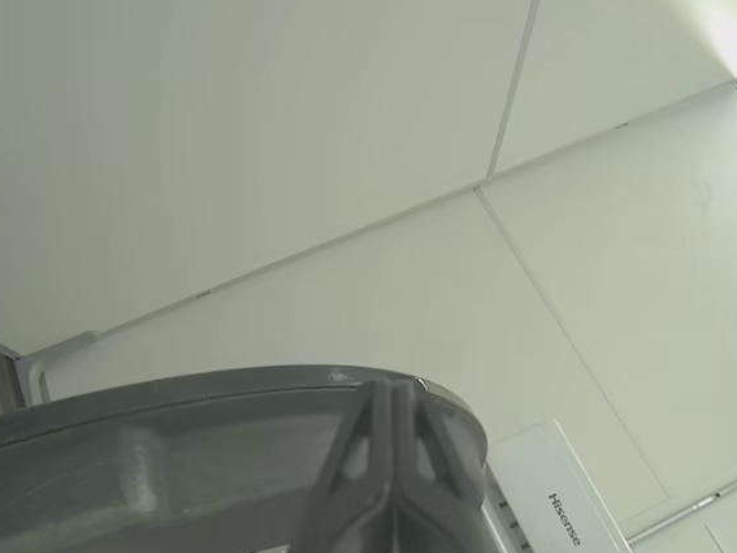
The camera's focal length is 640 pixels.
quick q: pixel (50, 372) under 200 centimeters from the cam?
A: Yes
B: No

A

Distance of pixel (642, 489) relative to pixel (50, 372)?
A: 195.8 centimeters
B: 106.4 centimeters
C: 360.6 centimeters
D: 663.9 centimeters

B

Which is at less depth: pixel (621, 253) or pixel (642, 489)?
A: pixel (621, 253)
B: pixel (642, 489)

B

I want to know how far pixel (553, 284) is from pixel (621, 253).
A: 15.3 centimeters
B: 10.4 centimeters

A

